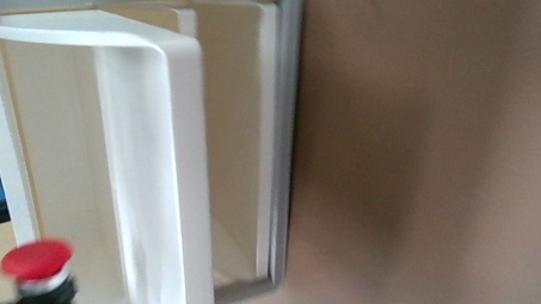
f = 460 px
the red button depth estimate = 26.1 cm.
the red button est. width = 4.0 cm.
